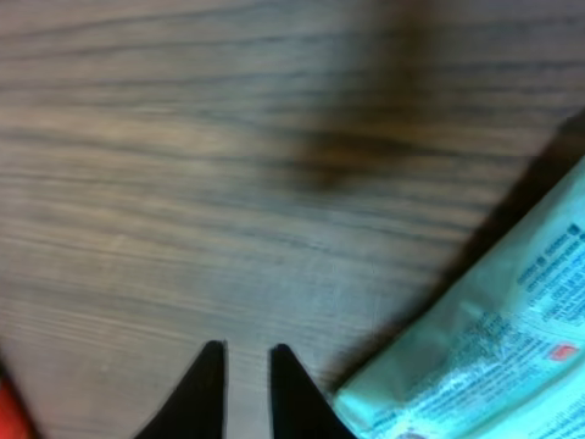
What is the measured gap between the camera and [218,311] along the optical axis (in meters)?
0.143

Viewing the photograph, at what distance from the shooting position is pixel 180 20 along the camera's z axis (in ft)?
0.320

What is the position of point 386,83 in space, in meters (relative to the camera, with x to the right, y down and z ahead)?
(0.023, -0.033, 0.098)

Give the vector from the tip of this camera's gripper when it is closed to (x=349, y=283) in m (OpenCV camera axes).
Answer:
(0.028, -0.014, 0.033)

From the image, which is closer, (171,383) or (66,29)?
(66,29)

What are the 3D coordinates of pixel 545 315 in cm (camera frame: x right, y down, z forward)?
(6.3, 2.4, 10.6)

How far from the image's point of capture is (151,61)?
10.4 centimetres

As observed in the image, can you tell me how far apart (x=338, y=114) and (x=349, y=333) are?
75 millimetres

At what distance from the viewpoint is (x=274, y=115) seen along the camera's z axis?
10.6 cm

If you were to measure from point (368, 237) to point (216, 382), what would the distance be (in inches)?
2.52

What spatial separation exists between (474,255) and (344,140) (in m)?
0.050

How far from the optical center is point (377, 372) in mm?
139

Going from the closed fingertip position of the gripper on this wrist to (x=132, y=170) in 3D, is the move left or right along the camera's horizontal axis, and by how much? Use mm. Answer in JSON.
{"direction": "left", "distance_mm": 41}

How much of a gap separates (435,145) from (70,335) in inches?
6.44

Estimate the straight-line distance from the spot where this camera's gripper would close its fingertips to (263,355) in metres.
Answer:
0.058

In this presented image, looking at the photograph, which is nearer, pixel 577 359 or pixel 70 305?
pixel 577 359

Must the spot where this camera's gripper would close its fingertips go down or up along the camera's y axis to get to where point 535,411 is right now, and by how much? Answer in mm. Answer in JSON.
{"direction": "down", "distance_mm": 23}

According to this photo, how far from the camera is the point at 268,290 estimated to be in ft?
0.442

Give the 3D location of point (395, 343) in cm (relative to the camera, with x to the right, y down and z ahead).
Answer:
(3.4, 4.1, 13.6)

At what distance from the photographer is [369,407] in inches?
5.50

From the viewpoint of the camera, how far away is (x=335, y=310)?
0.134m

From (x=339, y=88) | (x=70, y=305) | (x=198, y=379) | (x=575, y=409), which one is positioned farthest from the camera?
(x=70, y=305)

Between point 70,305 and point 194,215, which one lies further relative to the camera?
point 70,305

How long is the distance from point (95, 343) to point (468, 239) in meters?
0.151

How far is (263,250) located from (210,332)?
0.046 m

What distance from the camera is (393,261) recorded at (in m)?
0.121

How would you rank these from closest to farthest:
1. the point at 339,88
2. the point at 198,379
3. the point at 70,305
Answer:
the point at 198,379 → the point at 339,88 → the point at 70,305
